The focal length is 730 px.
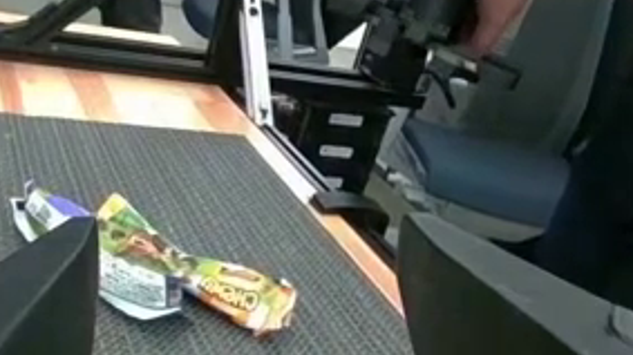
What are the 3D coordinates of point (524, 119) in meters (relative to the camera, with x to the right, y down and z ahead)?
(0.637, -0.186, 2.406)

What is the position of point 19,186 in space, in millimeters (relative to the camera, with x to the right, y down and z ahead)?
(-206, 7, 480)

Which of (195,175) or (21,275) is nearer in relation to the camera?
(21,275)

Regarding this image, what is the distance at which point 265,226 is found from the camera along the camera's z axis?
21.34 inches

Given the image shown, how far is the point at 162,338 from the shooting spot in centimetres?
38.7

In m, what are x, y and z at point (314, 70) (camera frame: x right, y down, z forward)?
(-0.005, -0.135, 0.919)

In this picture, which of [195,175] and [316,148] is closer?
[195,175]

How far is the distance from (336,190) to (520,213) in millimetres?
1507

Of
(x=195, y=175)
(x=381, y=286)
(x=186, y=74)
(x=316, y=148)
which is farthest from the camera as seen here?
(x=316, y=148)

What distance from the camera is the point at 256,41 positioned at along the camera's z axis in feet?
2.56

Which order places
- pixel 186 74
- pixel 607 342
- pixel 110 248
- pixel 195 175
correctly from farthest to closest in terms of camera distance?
pixel 186 74
pixel 195 175
pixel 110 248
pixel 607 342

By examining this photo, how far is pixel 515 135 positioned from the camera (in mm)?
2423

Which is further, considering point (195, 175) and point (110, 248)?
point (195, 175)

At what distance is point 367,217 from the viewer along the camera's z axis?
606 millimetres

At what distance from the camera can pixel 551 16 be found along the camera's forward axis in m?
2.31

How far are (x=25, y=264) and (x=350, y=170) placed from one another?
0.88 metres

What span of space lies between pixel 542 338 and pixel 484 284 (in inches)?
0.43

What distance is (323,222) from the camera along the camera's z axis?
58.0 cm

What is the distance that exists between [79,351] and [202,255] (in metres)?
0.39

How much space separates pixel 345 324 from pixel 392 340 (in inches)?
1.15

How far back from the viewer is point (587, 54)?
2.31m

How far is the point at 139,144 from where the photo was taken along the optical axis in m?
0.61

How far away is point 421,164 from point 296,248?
5.270 feet
